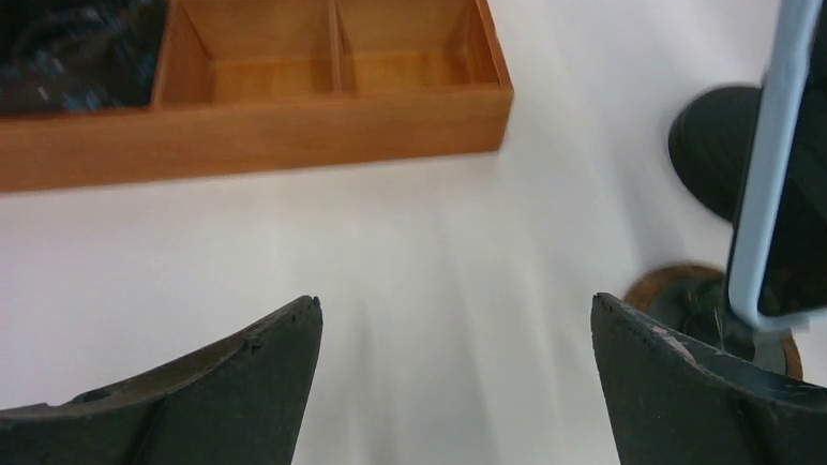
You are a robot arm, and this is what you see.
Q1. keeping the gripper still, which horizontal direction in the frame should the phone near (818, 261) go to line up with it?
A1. Left.

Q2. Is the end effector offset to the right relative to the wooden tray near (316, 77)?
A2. Yes.

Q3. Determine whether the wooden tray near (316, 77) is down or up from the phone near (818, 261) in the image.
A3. Up.

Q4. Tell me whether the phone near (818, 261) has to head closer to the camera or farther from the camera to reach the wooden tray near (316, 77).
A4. Farther.

